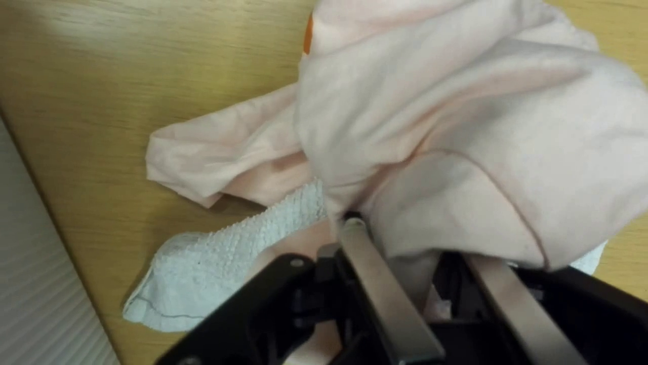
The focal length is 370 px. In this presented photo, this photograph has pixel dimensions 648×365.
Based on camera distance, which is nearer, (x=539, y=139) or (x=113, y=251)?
(x=539, y=139)

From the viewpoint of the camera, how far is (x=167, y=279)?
0.694 feet

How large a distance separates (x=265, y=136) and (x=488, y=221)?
5.34 inches

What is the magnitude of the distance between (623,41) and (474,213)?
0.782 feet

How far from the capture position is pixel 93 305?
241mm

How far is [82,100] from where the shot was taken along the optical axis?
0.721ft

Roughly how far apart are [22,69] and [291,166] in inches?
6.45

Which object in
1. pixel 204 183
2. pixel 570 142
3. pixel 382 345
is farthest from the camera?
pixel 204 183

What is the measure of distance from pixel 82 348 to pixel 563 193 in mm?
257

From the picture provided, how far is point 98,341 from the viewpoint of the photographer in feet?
0.777

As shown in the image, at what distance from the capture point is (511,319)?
0.267 ft

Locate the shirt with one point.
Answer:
(395,111)

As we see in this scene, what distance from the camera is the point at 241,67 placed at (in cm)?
22.6

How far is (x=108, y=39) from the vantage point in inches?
8.53

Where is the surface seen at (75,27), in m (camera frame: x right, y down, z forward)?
(-0.144, -0.090, 0.214)

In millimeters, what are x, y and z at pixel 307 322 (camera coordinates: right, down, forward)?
(-5, 40, 108)

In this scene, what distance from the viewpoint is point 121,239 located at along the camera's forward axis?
0.234m

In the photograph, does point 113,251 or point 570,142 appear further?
point 113,251
